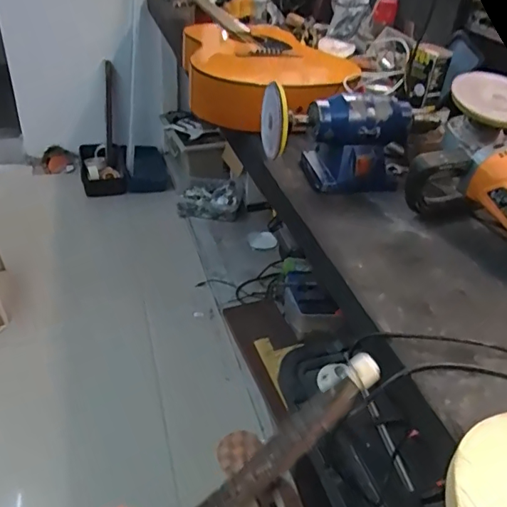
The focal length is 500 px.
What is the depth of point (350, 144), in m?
0.784
